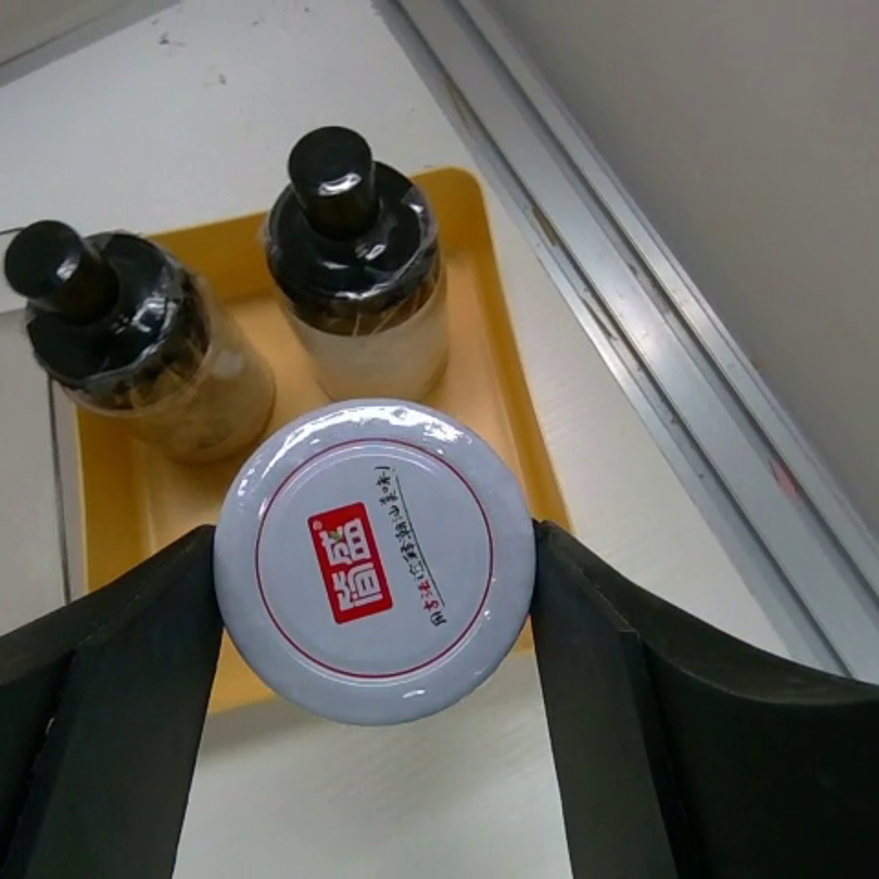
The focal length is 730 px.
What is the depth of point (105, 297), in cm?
21.9
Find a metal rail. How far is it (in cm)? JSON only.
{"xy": [676, 348], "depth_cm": 35.1}
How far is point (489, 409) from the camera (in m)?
0.329
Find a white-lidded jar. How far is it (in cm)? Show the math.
Location: (372, 559)
Edges: (374, 400), (374, 724)
Size in pixels = 724 − 400 = 324 px
True size ≈ 6.0 cm
Distance from the camera = focal length × true size / size in pixels = 730 × 6.0 / 324 = 13.5 cm
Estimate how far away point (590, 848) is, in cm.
10.0
